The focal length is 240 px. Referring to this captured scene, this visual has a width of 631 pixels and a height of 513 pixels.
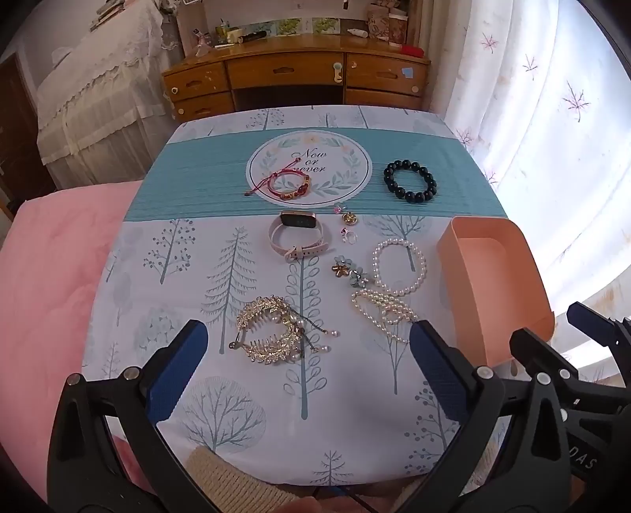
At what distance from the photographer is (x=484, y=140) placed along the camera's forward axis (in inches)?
18.11

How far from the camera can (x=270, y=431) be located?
7.09 inches

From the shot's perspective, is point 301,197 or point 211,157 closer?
point 301,197

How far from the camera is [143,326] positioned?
237 millimetres

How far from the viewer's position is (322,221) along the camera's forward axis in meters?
0.31

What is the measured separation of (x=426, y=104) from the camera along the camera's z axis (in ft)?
2.63

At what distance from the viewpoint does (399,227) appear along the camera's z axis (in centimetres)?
29.9

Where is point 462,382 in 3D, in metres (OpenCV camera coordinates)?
(0.052, 0.046, 0.061)

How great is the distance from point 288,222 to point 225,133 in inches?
11.62

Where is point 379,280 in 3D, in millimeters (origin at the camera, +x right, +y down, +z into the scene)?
(79, 36, 259)

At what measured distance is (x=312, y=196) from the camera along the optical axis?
334 millimetres

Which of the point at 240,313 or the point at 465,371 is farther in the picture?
the point at 240,313

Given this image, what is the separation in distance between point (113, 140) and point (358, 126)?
1349 mm

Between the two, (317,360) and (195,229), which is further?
(195,229)

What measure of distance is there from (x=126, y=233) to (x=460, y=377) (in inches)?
17.37

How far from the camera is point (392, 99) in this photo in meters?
0.85

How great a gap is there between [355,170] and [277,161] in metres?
0.13

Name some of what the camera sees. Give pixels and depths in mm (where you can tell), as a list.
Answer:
- worktop (221, 244): 296 mm
- pale curtain (544, 130)
